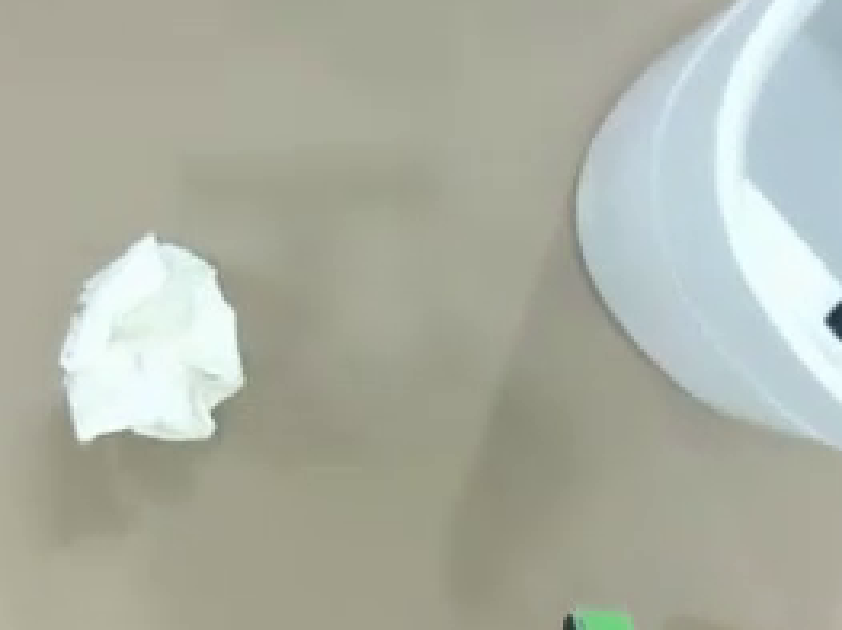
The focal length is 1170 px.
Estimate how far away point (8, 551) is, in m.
0.378
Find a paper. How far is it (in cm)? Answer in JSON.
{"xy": [152, 350], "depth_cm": 34.6}
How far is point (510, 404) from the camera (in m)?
0.380
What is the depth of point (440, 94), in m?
0.374
